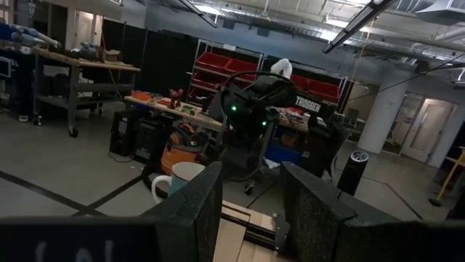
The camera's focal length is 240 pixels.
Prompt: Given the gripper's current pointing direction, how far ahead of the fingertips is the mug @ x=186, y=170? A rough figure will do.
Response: about 14 inches

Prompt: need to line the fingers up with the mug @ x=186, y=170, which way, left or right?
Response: left

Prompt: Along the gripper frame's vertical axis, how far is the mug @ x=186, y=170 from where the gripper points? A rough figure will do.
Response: down: 8 inches

